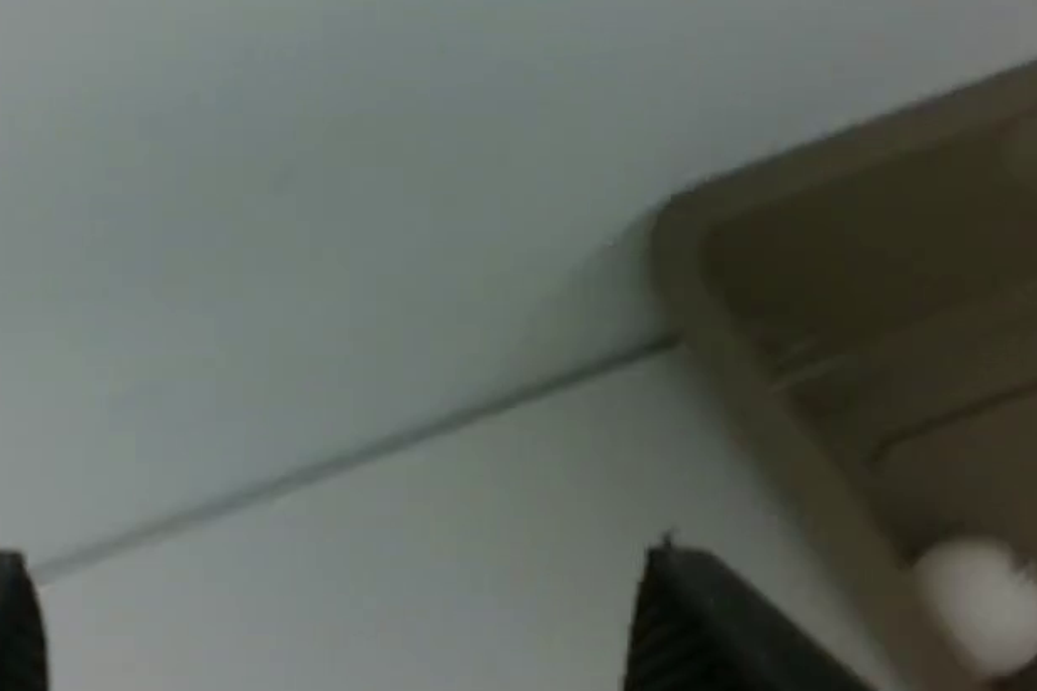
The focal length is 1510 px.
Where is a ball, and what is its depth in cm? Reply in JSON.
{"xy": [984, 584], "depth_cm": 43.3}
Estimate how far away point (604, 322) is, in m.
0.473
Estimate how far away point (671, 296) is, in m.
0.412
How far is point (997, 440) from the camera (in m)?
0.493
